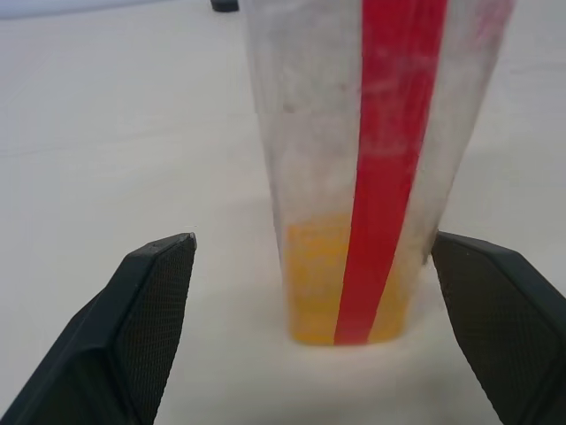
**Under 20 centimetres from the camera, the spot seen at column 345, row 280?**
Yes.

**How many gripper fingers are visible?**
Two gripper fingers are visible.

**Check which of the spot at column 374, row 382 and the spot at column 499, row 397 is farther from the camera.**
The spot at column 374, row 382 is further.

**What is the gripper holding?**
The gripper doesn't appear to be holding anything; its jaws are open around the lower part of a blurry object.

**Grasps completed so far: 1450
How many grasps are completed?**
1450 grasps have been completed so far.

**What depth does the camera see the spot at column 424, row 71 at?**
Maybe 6.0 centimetres.

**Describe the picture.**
A blurry, tapered, pale translucent object with a red stripe and a yellow-orange end is seen between two dark gripper fingers, over a plain light surface.

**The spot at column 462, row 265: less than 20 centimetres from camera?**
Yes.

